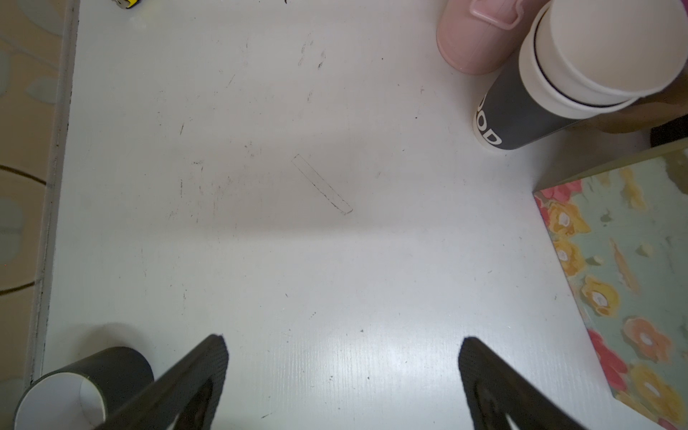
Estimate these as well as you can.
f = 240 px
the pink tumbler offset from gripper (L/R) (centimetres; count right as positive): +13.7
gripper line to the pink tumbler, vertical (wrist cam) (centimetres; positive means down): -13.4
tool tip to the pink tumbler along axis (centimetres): 22.1
